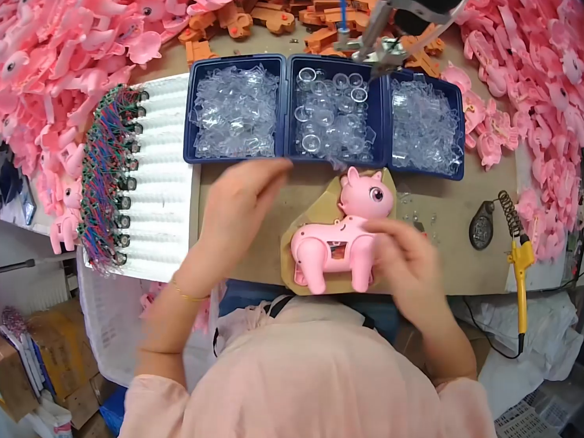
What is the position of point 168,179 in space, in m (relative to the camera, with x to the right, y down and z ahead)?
(-0.204, -0.067, 0.362)

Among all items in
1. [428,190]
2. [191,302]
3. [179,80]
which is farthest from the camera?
[428,190]

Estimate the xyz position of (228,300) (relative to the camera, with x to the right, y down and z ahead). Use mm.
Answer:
(-128, 165, 459)

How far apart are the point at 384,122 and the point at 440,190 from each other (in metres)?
0.177

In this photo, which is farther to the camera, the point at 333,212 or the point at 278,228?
the point at 278,228

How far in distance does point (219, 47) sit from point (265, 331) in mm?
499

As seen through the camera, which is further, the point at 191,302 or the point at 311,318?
the point at 311,318

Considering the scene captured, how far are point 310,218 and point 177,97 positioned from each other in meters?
0.310

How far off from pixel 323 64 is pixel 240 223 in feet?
0.933

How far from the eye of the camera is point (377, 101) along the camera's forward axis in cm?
31.2

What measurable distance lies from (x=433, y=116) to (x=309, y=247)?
0.281 meters

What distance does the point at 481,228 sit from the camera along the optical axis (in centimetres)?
36.8

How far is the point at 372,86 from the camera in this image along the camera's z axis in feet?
1.037

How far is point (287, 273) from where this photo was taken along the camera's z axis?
12.89 inches

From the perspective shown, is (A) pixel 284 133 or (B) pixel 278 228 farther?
(B) pixel 278 228

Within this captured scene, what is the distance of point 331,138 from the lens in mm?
329

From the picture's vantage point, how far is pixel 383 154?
312 millimetres

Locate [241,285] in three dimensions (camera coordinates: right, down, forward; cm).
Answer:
(-10.1, 13.2, 46.2)

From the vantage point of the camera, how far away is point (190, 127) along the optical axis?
1.022 feet

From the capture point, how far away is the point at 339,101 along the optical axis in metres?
0.333

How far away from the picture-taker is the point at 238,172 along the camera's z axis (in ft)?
0.772

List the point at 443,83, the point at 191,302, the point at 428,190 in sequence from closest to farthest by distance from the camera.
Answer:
the point at 191,302 → the point at 443,83 → the point at 428,190

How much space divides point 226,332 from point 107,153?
0.405 m
